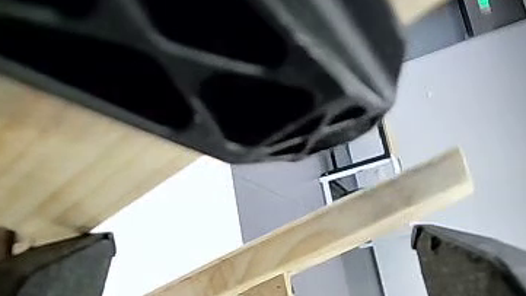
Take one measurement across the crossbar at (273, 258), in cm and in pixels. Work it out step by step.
Actual size ≈ 1.4 cm
Edges: (263, 236), (281, 274)
Size in pixels = sqrt((281 - 263)^2 + (274 - 236)^2) = 42 px
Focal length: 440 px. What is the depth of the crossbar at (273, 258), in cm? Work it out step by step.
Depth = focal length * actual size / size in pixels = 440 * 1.4 / 42 = 14.7 cm
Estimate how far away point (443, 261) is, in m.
0.087
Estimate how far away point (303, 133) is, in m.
0.067
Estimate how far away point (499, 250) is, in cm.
7.4
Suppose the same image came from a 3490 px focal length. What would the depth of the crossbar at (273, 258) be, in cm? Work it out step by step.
Depth = focal length * actual size / size in pixels = 3490 * 1.4 / 42 = 116.3 cm
